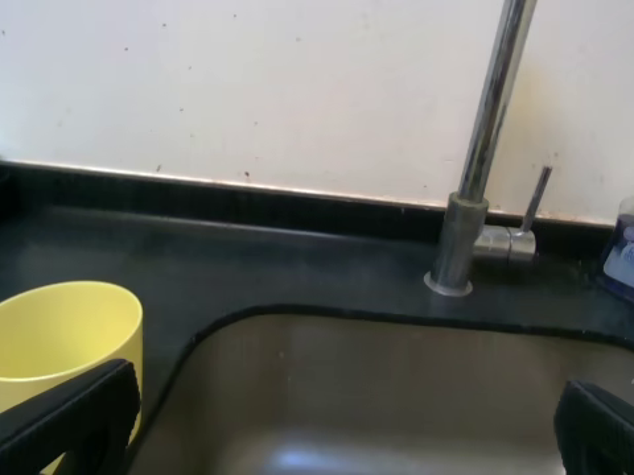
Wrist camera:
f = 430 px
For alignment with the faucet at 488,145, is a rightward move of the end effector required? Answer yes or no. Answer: yes
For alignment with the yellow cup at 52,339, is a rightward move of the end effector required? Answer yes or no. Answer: no
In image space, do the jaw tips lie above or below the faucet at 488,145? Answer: The jaw tips appear below the faucet at 488,145 in the picture.
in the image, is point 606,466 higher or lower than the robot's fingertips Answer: In the image, point 606,466 appears lower than the robot's fingertips.
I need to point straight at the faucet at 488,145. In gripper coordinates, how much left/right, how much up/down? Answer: You'd move 4.6 inches right and 1.2 inches down.
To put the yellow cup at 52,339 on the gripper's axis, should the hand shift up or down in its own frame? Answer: It's down.
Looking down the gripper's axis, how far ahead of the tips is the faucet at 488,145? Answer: Around 11.9 inches forward.
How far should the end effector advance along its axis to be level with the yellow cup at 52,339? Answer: Close to 4.5 inches.
